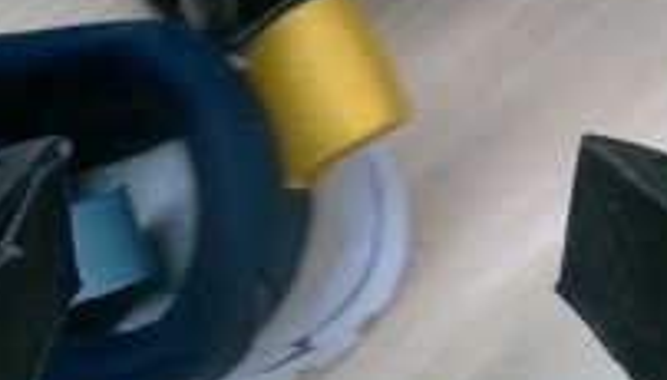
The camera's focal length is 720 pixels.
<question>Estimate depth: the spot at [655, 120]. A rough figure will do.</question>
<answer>22 cm.</answer>
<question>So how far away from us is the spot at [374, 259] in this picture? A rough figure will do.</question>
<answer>20 cm.</answer>
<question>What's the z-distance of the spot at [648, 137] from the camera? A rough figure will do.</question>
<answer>22 cm.</answer>
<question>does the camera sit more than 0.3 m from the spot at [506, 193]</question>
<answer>No.</answer>
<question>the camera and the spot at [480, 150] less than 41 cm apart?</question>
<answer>Yes.</answer>
